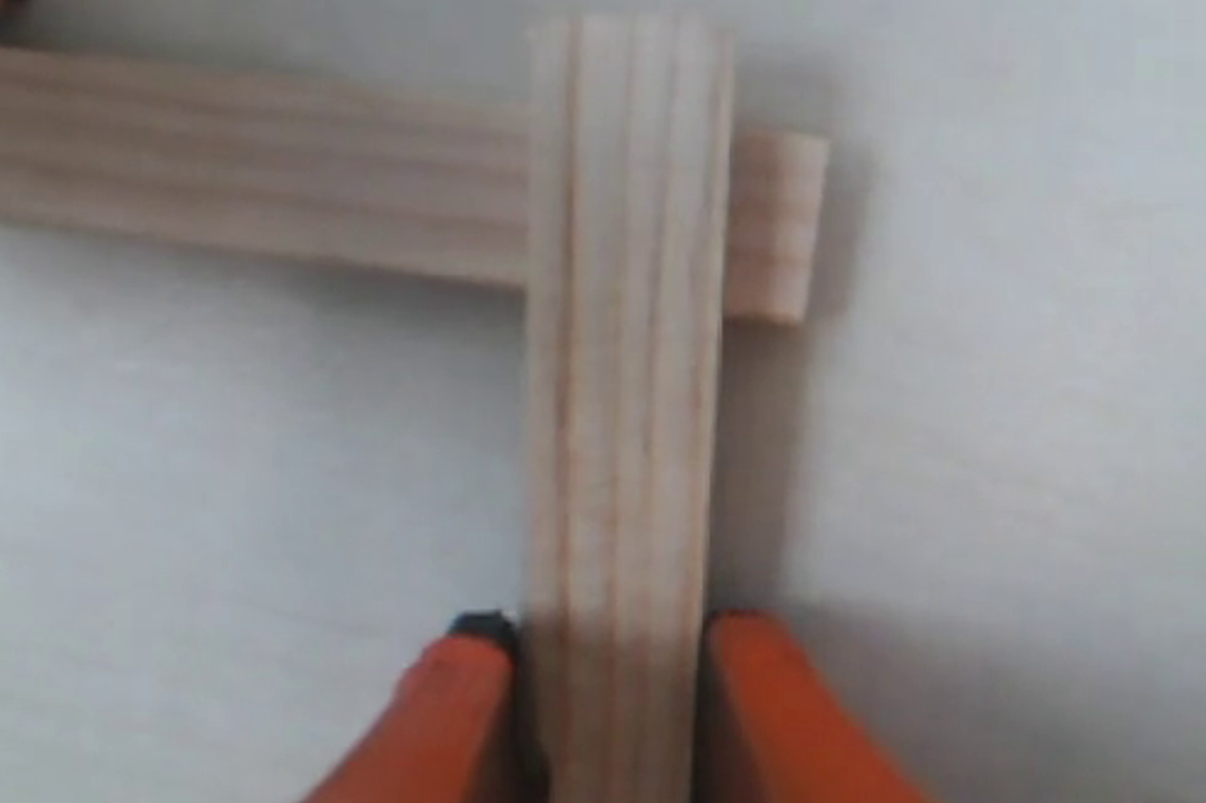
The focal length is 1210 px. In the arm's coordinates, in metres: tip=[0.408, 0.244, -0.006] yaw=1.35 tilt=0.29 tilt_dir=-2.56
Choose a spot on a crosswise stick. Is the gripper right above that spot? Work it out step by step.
Crosswise stick: pixel (210, 151)
Going straight down, the gripper lands at: (615, 701)
Offset right in the picture ≈ -0.035 m
Offset up in the picture ≈ 0.053 m
Picture right, in the arm's axes = (cos(yaw), sin(yaw)) = (cos(1.35), sin(1.35)) = (0.219, 0.976)
Picture up, in the arm's axes = (-sin(yaw), cos(yaw)) = (-0.976, 0.219)
Move = offset right * picture right + offset up * picture up = -0.035 * (0.219, 0.976) + 0.053 * (-0.976, 0.219) = (-0.059, -0.023) m
Goal = tip + move = (0.408, 0.244) + (-0.059, -0.023) = (0.349, 0.221) m
Distance to move = sqrt((-0.059)^2 + (-0.023)^2) = 0.063 m
Lined up (within 0.02 m)? 0.063 >= 0.02, so no
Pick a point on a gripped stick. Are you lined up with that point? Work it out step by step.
Gripped stick: pixel (625, 332)
Going straight down, the gripper lands at: (615, 701)
Offset right in the picture ≈ 0.003 m
Offset up in the picture ≈ 0.039 m
Picture right, in the arm's axes = (cos(yaw), sin(yaw)) = (cos(1.35), sin(1.35)) = (0.219, 0.976)
Picture up, in the arm's axes = (-sin(yaw), cos(yaw)) = (-0.976, 0.219)
Move = offset right * picture right + offset up * picture up = 0.003 * (0.219, 0.976) + 0.039 * (-0.976, 0.219) = (-0.037, 0.011) m
Goal = tip + move = (0.408, 0.244) + (-0.037, 0.011) = (0.371, 0.255) m
Distance to move = sqrt((-0.037)^2 + 0.011^2) = 0.039 m
Lined up (within 0.02 m)? 0.039 >= 0.02, so no
